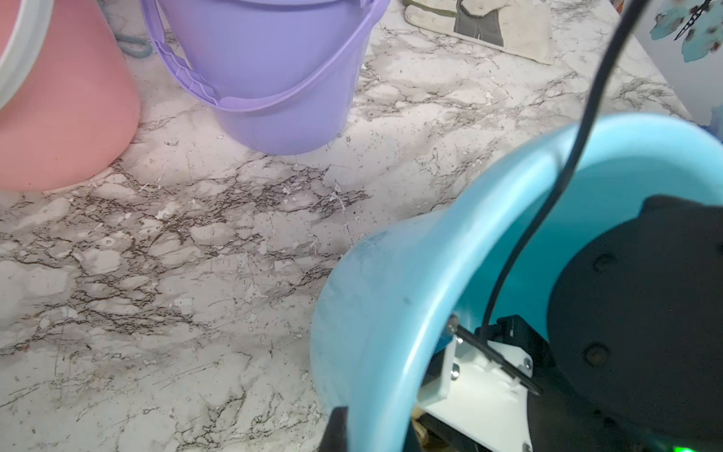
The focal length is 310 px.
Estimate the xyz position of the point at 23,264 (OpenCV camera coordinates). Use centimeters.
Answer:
(-28.6, 3.1, 26.0)

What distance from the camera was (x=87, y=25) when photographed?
23.1 cm

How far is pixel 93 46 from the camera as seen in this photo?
9.42 inches

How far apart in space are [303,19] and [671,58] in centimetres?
70.9

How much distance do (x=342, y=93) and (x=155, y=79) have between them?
0.737ft

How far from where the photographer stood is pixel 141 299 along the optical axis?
0.263m

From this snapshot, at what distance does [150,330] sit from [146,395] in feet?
0.155

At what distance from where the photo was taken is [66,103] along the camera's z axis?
232 mm

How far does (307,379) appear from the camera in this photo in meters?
0.260

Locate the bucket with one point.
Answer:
(366,298)

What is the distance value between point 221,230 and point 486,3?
0.511m

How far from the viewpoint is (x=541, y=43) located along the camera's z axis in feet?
1.648

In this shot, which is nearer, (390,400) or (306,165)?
(390,400)

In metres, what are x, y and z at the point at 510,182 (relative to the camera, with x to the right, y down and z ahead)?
(0.034, -0.009, 0.071)

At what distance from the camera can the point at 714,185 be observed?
0.110m

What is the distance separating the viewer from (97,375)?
237 mm

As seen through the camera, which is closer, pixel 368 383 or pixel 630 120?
pixel 368 383

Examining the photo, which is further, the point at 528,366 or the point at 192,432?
the point at 192,432
